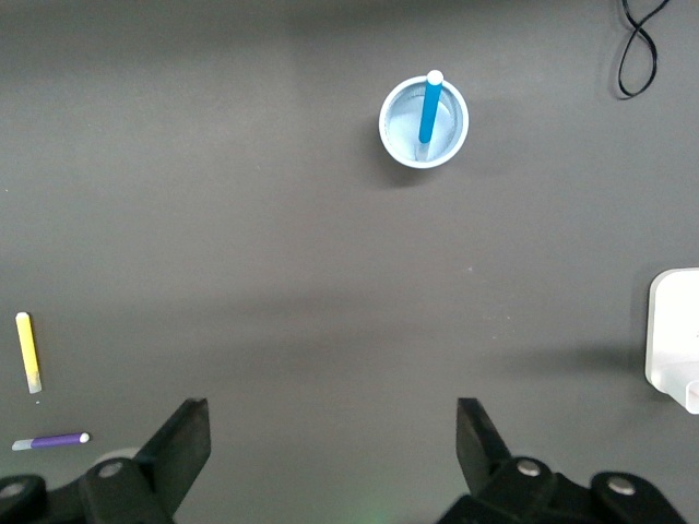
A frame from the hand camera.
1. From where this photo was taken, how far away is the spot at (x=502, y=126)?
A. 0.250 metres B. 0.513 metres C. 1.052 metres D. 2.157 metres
B. 0.513 metres
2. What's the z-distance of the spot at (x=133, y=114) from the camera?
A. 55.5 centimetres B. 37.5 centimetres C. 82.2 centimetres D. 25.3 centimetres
A. 55.5 centimetres
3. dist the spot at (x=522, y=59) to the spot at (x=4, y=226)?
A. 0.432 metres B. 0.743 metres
B. 0.743 metres
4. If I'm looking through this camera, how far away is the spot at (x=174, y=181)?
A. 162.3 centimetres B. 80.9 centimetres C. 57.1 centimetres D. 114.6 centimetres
C. 57.1 centimetres
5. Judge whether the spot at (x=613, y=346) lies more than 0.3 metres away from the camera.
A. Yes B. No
A. Yes
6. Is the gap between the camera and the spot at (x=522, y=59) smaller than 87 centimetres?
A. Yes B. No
A. Yes
